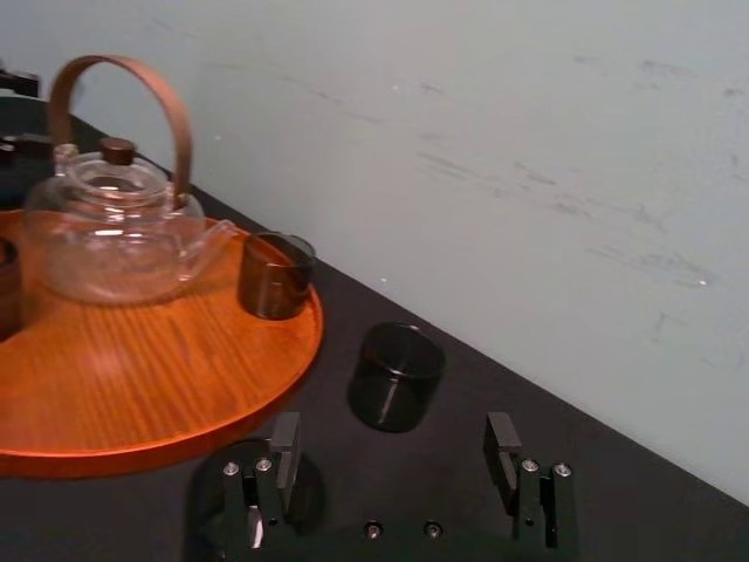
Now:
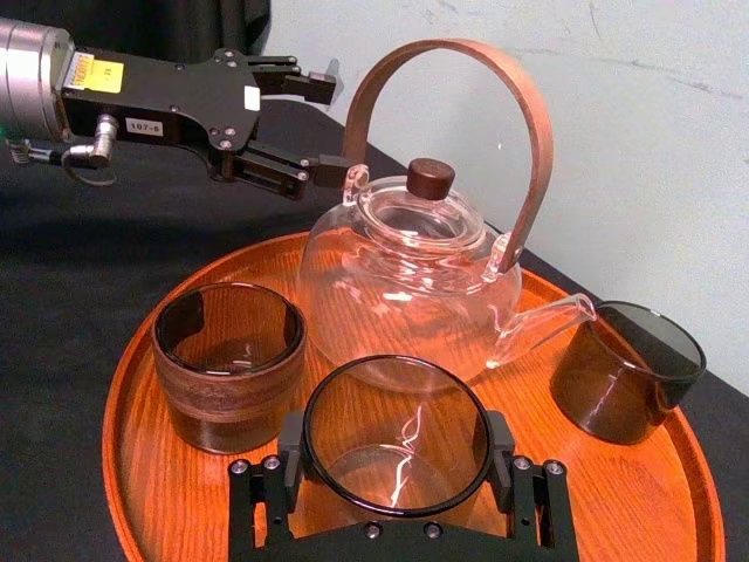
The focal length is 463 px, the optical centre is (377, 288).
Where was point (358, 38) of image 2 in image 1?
[90, 43]
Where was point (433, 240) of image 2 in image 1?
[127, 192]
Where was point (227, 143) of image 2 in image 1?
out of view
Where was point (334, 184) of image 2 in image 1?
[43, 157]
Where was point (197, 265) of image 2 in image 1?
out of view
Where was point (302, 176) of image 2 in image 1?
[8, 148]
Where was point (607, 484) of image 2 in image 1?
[265, 339]
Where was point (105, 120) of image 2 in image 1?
out of view
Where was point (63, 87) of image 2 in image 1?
out of view
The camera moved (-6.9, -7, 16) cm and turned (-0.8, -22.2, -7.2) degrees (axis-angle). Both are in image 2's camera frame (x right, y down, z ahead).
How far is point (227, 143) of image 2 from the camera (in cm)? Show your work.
Same point in image 1: out of view, so can't triangulate
Estimated depth ≈ 24.4 cm
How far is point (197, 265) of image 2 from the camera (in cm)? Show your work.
Same point in image 1: out of view, so can't triangulate
Estimated depth ≈ 35.7 cm
